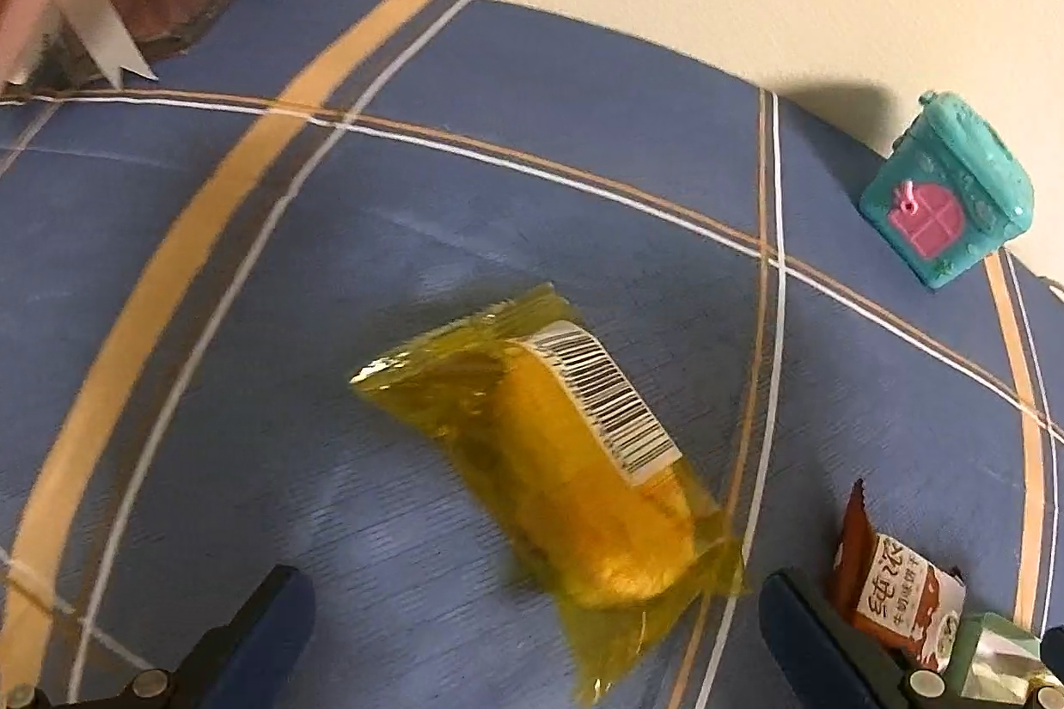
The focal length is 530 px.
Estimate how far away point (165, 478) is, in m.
0.140
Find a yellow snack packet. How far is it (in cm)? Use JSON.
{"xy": [561, 466], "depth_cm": 12.3}
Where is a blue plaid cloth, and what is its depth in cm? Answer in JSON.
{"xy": [382, 190], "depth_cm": 18.6}
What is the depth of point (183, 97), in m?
0.194
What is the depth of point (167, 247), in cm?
16.5
